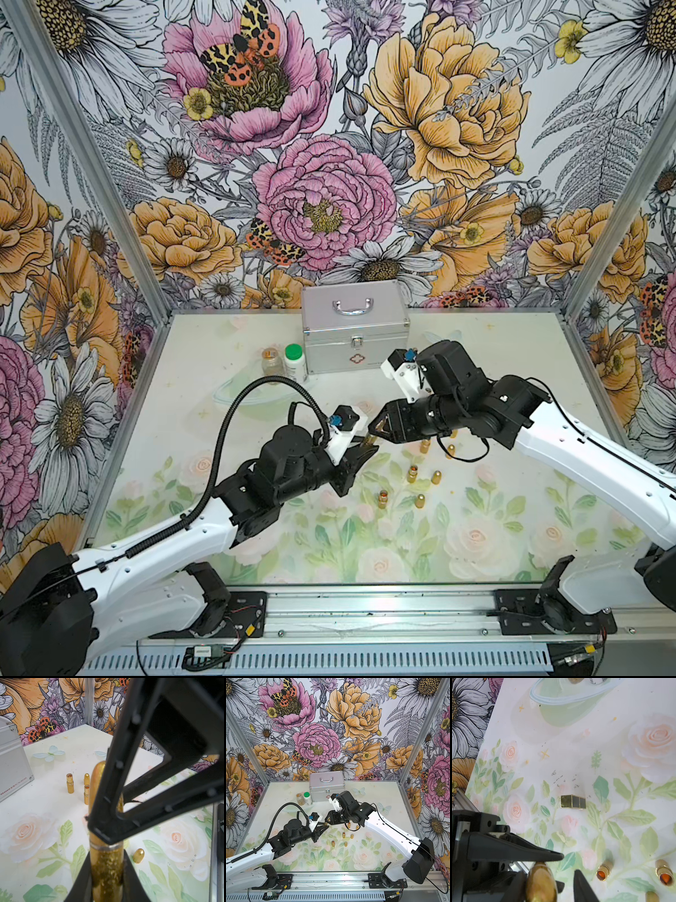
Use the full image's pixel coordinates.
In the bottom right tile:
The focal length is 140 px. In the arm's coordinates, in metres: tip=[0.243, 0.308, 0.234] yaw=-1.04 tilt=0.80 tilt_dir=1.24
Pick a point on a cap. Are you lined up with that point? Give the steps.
Cap: at (541, 888)
Where the gripper would land, going straight down: (614, 834)
Error right in the picture ≈ 0.004 m
Error up in the picture ≈ -0.001 m
Picture right, in the arm's axes = (cos(yaw), sin(yaw)) = (cos(-1.04), sin(-1.04)) = (0.506, -0.862)
Picture up, in the arm's axes = (-sin(yaw), cos(yaw)) = (0.862, 0.506)
Move = error right · picture right + error up · picture up = 0.004 · (0.506, -0.862) + (-0.001) · (0.862, 0.506) = (0.001, -0.004) m
Goal = tip + move = (0.243, 0.308) + (0.001, -0.004) = (0.244, 0.304) m
Length of the move = √(0.001² + (-0.004)²) = 0.004 m
Lined up (within 0.02 m)? 0.004 < 0.02, so yes
